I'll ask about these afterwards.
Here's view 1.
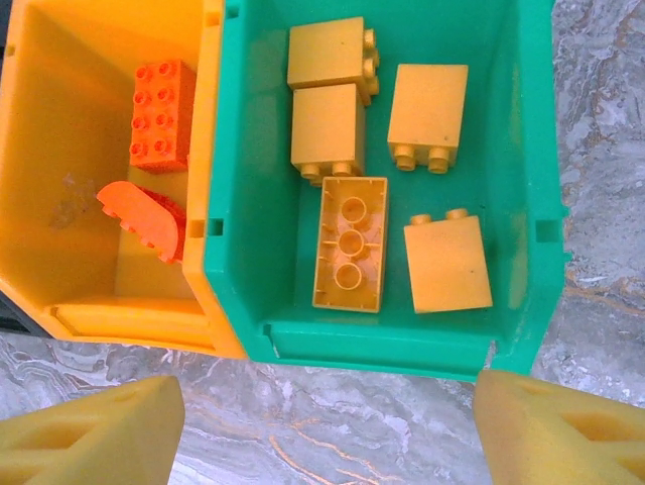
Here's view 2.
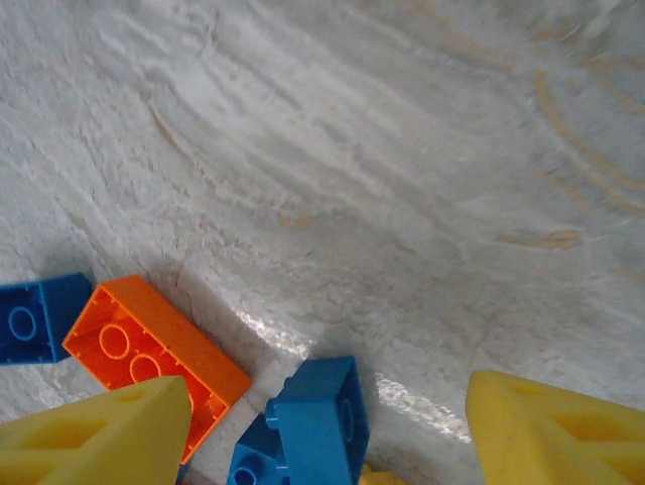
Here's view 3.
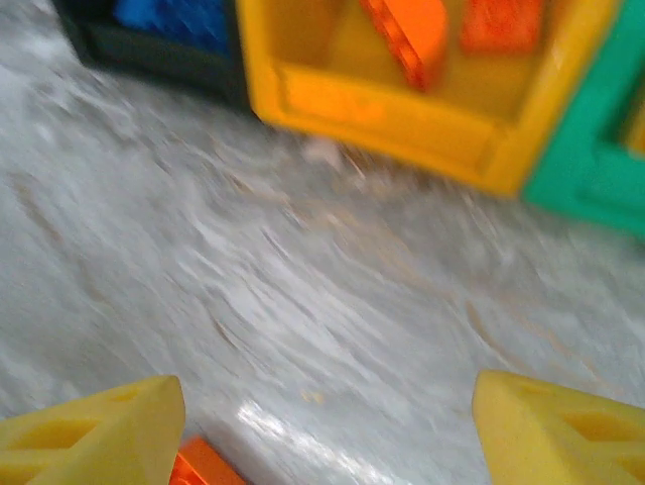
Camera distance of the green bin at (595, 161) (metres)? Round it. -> Approx. 0.13 meters.
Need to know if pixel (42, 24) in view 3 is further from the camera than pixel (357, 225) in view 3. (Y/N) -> Y.
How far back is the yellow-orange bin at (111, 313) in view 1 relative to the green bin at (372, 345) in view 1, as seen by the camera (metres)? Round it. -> Approx. 0.03 meters.
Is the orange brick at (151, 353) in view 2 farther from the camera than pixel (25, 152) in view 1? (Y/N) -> N.
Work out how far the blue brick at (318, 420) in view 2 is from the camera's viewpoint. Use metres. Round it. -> Approx. 0.11 meters.
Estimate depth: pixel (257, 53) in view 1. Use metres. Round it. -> Approx. 0.17 meters.
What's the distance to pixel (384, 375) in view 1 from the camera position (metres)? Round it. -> Approx. 0.20 meters.
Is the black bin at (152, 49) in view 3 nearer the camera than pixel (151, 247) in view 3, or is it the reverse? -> The black bin at (152, 49) in view 3.
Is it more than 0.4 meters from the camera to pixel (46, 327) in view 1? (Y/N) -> N.
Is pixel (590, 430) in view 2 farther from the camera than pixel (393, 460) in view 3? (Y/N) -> N.
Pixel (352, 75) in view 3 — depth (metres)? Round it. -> Approx. 0.20 meters.
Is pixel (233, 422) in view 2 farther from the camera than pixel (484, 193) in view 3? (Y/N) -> N.
